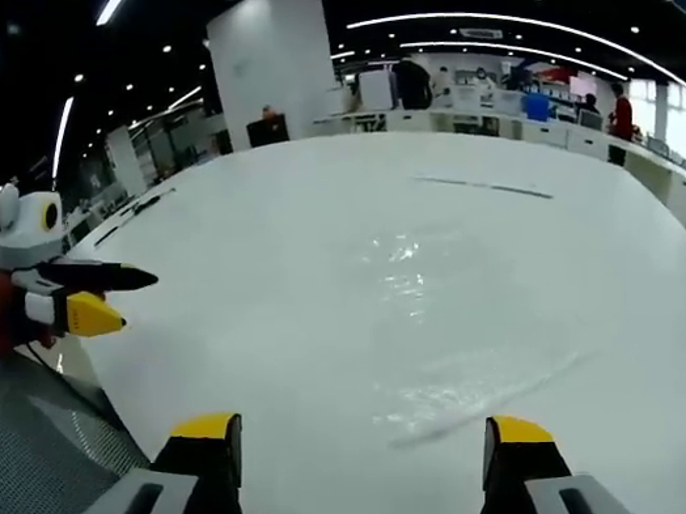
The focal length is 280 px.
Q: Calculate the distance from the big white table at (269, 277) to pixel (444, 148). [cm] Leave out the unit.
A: 64.8
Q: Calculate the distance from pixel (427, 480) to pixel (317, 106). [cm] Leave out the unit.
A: 286.2
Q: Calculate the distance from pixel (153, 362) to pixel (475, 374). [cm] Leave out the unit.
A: 30.6
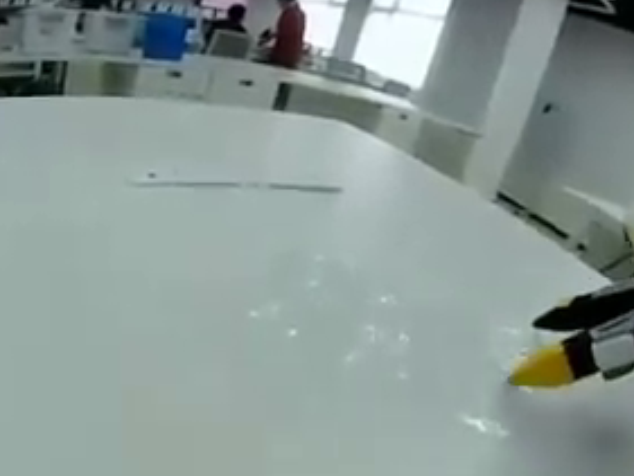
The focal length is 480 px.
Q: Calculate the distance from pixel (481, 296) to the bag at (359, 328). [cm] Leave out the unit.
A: 19.2
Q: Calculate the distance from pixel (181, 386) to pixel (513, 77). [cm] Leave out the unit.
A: 449.9
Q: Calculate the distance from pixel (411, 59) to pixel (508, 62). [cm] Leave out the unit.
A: 172.9
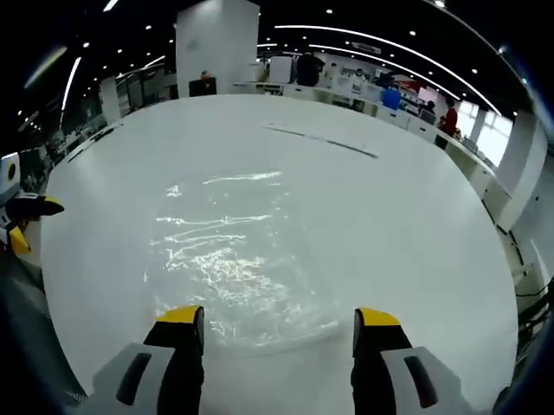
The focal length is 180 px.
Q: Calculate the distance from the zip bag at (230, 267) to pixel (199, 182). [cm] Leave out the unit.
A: 15.0
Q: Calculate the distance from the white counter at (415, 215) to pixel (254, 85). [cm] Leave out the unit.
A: 252.7
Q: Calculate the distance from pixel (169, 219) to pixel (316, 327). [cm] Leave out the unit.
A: 19.7
